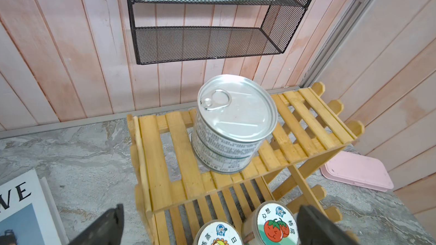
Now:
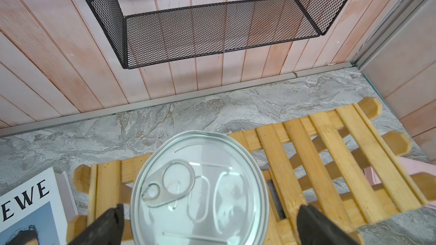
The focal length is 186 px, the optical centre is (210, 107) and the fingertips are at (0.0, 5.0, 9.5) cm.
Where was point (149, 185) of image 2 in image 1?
[205, 100]
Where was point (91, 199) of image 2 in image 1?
[138, 139]
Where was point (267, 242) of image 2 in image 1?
[269, 160]
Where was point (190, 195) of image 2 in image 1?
[230, 103]
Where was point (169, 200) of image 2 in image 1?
[219, 104]
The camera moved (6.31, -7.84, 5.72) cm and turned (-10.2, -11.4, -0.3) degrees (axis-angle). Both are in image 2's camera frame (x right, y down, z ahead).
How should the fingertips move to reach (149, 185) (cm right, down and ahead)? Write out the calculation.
Match in image 1: (205, 100)
Lens distortion: small
With the camera's turn undone = (205, 100) rotated by (10.2, 11.4, 0.3) degrees = (243, 66)
Disparity in y = 66 − 185 = -119 px
Pixels from centre = 66 − 107 = -41 px
Depth = (focal length × move down − pixels from centre × move ahead) / disparity = (186 × (-7.84) − (-41) × 5.72) / (-119) = (-1458.24 − (-234.52)) / (-119) = -1223.72 / (-119) = 10.3 cm
Right of the camera ≈ -3.3 cm
Down from the camera ≈ 4.1 cm
Offset = (right, down, depth) − fingertips = (-3.3, 4.1, 10.3) − (0.0, 5.0, 9.5) = (-3.3, -0.9, 0.8) cm
Is that point where the fingertips would close? maybe
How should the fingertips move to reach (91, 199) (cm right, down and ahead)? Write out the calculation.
Match in image 1: (138, 139)
Lens distortion: small
With the camera's turn undone = (138, 139) rotated by (10.2, 11.4, 0.3) degrees = (179, 104)
Disparity in y = 104 − 199 = -95 px
Pixels from centre = 104 − 107 = -3 px
Depth = (focal length × move down − pixels from centre × move ahead) / disparity = (186 × (-7.84) − (-3) × 5.72) / (-95) = (-1458.24 − (-17.16)) / (-95) = -1441.08 / (-95) = 15.2 cm
Right of the camera ≈ -9.7 cm
Down from the camera ≈ 7.1 cm
Offset = (right, down, depth) − fingertips = (-9.7, 7.1, 15.2) − (0.0, 5.0, 9.5) = (-9.7, 2.1, 5.7) cm
Is that point where the fingertips would close? no
